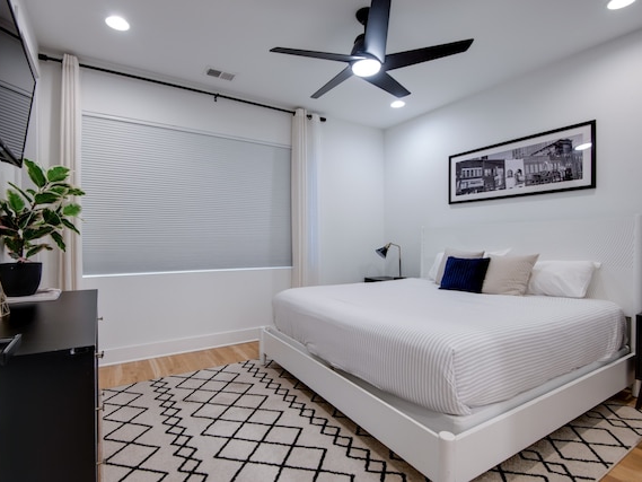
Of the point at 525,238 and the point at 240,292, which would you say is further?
the point at 240,292

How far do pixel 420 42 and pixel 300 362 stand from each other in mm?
2717

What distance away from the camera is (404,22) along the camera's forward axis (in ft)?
8.25

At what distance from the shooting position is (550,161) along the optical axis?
124 inches

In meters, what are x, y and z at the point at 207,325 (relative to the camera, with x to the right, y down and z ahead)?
(-1.23, 0.91, 3.54)

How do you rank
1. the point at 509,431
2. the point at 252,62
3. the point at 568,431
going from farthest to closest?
the point at 252,62, the point at 568,431, the point at 509,431

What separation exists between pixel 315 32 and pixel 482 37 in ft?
4.45

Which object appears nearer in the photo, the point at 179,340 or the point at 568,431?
the point at 568,431

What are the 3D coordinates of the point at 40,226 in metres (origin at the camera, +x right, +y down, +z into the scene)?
(-1.51, -0.08, 1.73)

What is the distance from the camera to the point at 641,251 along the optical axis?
2.57 metres

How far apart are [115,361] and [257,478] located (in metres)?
2.18

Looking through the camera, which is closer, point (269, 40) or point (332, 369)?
point (332, 369)

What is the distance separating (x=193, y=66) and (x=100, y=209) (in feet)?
5.27

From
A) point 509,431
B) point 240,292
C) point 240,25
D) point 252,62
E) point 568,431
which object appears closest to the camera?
point 509,431

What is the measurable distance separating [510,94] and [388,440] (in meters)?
3.46

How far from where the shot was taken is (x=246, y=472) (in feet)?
5.31

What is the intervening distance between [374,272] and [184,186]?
2.76m

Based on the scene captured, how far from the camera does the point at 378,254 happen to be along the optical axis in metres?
4.77

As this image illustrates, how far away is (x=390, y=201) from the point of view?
479 cm

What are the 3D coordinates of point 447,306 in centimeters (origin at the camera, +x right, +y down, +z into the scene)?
(85, 44, 229)

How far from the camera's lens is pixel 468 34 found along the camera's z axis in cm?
271

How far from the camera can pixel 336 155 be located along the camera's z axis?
447 centimetres

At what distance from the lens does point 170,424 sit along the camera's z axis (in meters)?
2.02
